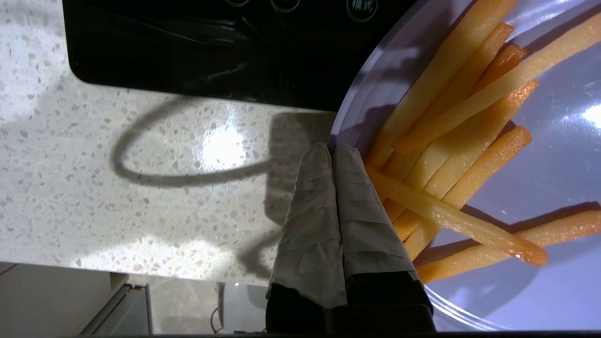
How far do you reckon the surface at column 46, row 319 is from the fries at column 450, row 141, in mm?
1052 mm
What's the z-distance of the surface at column 227, row 59 from the camera, in mm?
129 mm
Of the two, the fries at column 450, row 141 and the surface at column 46, row 319, which is closest to the camera?
The fries at column 450, row 141
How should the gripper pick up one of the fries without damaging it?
Pinch it gently around the middle
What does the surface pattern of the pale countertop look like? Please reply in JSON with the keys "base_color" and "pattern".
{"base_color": "off-white", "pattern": "speckled with small grey and brownish flecks"}
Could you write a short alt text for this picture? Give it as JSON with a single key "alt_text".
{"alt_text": "Two gripper fingers wrapped in light-colored tape beside a pale purple dish of fries on a speckled countertop"}
